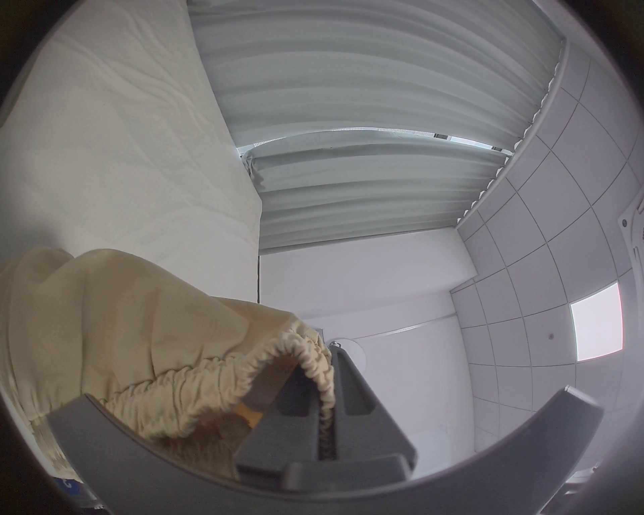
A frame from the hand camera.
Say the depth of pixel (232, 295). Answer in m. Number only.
0.774
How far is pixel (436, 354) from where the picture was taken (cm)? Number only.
213.1
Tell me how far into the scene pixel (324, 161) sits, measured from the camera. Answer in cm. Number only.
115.8
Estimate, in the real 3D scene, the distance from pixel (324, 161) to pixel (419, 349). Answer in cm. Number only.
269.8
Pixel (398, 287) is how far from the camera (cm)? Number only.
199.1
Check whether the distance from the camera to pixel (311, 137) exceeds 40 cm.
Yes.
